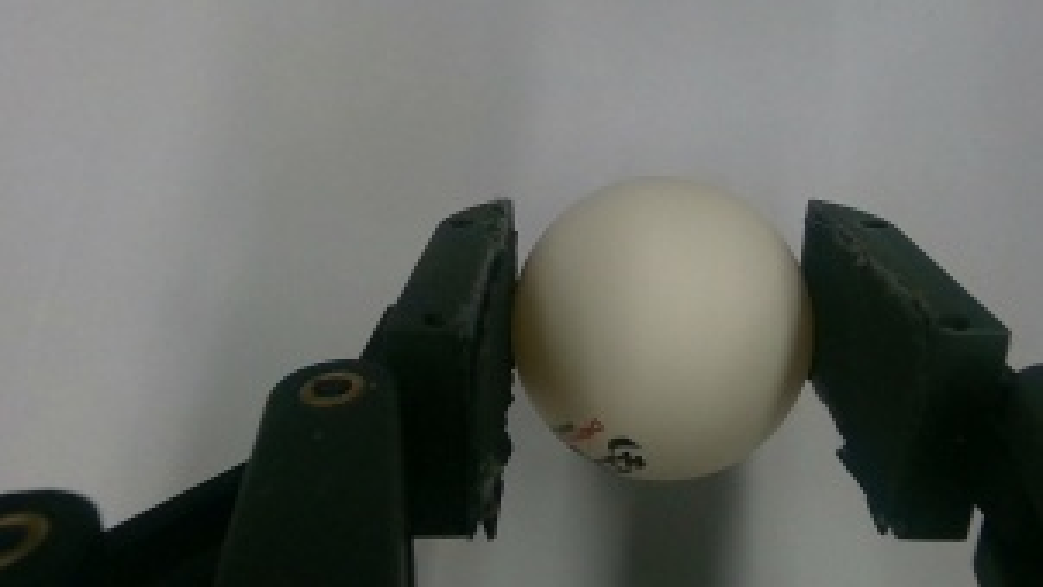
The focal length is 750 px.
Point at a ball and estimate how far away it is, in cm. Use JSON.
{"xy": [664, 326], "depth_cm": 7.4}
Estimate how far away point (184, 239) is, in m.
0.151
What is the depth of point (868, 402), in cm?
7.7
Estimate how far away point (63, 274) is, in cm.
15.2
